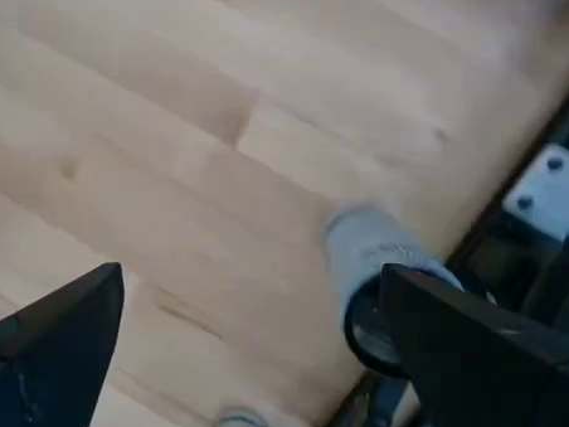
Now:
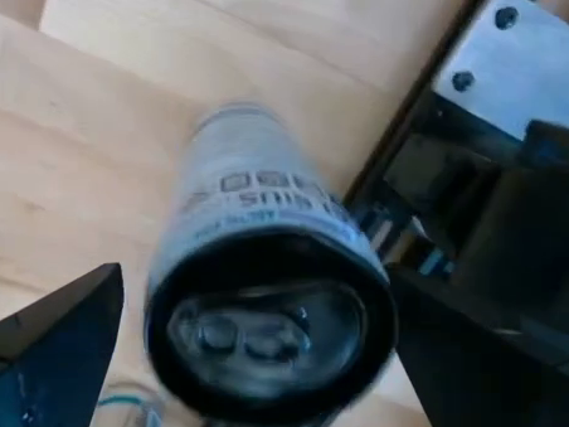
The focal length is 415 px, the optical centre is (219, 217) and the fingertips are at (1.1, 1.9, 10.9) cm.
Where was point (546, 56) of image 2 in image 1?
out of view
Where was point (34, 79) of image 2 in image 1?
[226, 178]
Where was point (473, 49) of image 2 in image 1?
[532, 183]
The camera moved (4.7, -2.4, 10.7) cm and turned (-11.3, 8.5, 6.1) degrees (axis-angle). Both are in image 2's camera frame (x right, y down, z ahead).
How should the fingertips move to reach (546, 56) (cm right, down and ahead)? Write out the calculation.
In image 1: out of view, so can't triangulate
Depth ≈ 19.0 cm
Right of the camera ≈ 15.2 cm
Down from the camera ≈ -7.5 cm
Offset = (right, down, depth) - fingertips = (15.2, -7.5, 19.0) - (1.1, 1.9, 10.9) = (14.1, -9.4, 8.1) cm
Between the fingers? no
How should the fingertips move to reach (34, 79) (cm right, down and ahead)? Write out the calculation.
In image 1: (226, 178)
Lens distortion: small
Corrected for the turn = (226, 178) rotated by (11.3, -8.5, -6.1) degrees = (154, 95)
Parallax in x = 154 - 34 = 120 px
Pixels from centre = 154 - 219 = -65 px
Depth = (focal length * move right - pixels from centre * move ahead) / parallax = (415 * 4.7 - (-65) * 10.7) / 120 = (1950.5 - (-695.5)) / 120 = 2646 / 120 = 22.1 cm
Right of the camera = (x - centre x) * depth / focal length = (34 - 219) * 22.1 / 415 = -9.9 cm
Down from the camera = (y - centre y) * depth / focal length = (79 - 217) * 22.1 / 415 = -7.3 cm
Offset = (right, down, depth) - fingertips = (-9.9, -7.3, 22.1) - (1.1, 1.9, 10.9) = (-11.0, -9.2, 11.2) cm
Between the fingers? no
